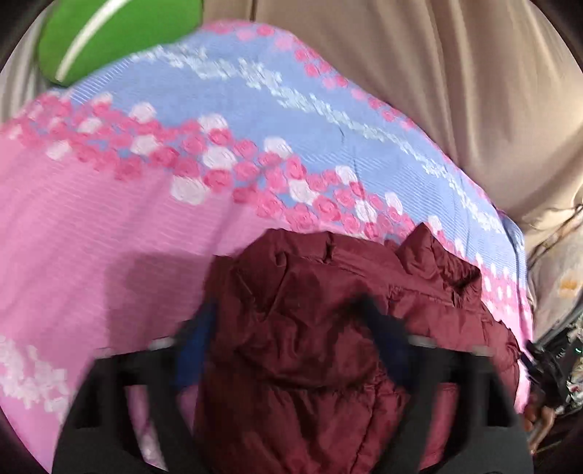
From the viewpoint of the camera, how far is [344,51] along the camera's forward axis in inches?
13.08

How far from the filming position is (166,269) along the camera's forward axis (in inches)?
5.75

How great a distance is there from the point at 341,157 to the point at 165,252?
0.265 meters

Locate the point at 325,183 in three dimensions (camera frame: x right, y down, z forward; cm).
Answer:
(4.5, -6.9, 27.3)

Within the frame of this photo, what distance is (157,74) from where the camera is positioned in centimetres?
22.9

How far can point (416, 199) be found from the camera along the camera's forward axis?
0.343 metres

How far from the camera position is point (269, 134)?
26.5 centimetres

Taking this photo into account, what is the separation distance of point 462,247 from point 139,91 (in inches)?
25.02

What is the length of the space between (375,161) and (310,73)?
0.720ft

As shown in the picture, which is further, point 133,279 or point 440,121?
point 440,121

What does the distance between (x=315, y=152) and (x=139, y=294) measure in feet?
0.867

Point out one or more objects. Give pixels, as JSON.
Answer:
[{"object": "maroon puffer jacket", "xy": [310, 310]}, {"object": "green cushion", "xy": [116, 32]}]

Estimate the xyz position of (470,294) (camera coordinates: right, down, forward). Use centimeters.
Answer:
(26.9, 8.5, 24.4)

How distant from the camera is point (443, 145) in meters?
0.449

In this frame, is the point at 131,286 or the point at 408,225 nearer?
the point at 131,286

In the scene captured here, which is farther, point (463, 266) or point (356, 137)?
point (356, 137)

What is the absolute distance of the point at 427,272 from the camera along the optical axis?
21.8 cm

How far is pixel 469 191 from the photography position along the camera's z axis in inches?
18.22
